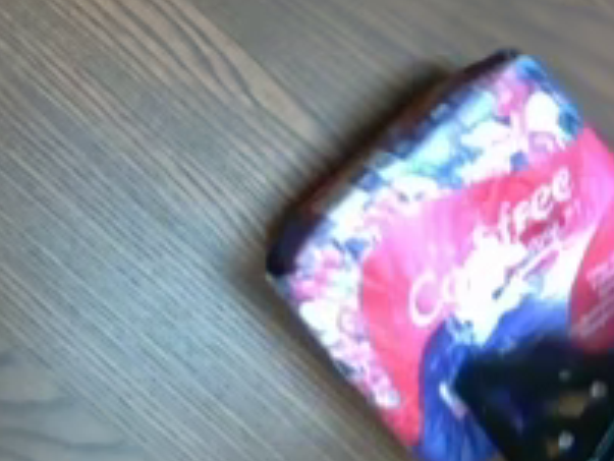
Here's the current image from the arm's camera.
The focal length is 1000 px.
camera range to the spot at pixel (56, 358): 0.405 metres
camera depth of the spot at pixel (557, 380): 0.384 metres
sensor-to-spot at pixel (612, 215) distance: 0.423 metres
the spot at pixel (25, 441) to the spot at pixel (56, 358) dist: 0.037 metres
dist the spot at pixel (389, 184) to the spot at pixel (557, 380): 0.093 metres
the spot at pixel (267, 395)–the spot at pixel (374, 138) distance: 0.121 metres
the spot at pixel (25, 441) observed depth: 0.400 metres
